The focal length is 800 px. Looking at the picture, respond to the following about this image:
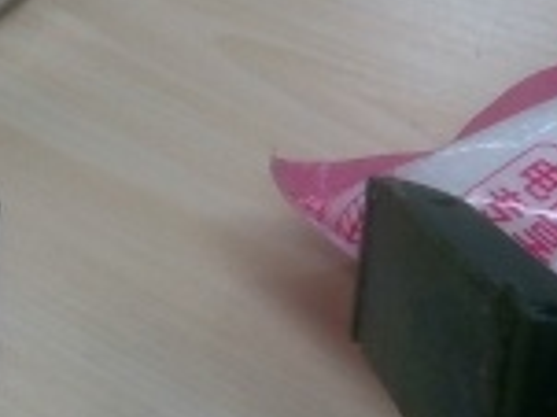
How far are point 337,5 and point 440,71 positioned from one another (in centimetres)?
4.1

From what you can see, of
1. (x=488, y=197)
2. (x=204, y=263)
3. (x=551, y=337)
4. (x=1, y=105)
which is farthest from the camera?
(x=1, y=105)

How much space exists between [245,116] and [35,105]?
60 millimetres

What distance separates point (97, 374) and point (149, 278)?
0.03 meters

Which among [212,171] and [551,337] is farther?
[212,171]

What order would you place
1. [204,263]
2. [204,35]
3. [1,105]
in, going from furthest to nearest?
[204,35]
[1,105]
[204,263]

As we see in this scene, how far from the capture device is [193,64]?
240 millimetres

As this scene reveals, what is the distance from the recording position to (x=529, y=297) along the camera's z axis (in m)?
0.08

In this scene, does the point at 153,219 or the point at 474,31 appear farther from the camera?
the point at 474,31

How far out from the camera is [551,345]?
3.00 inches

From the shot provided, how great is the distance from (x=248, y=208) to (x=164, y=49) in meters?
0.07

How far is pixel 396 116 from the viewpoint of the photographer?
0.766 feet

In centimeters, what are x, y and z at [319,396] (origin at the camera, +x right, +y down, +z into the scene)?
(0.7, 3.9, 17.6)

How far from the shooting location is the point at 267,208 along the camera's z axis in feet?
0.68

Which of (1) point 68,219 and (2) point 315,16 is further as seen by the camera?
(2) point 315,16

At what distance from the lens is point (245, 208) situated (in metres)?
0.21

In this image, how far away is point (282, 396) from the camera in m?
0.17

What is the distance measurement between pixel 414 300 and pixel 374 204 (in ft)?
0.05

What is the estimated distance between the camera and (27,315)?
0.584 ft

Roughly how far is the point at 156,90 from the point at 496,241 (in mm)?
157

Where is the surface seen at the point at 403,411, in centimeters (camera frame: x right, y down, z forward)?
(1.3, 2.3, 9.7)

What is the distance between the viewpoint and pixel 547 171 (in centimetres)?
16.7

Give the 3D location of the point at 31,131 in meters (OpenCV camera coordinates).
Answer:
(-0.069, -0.022, 0.215)
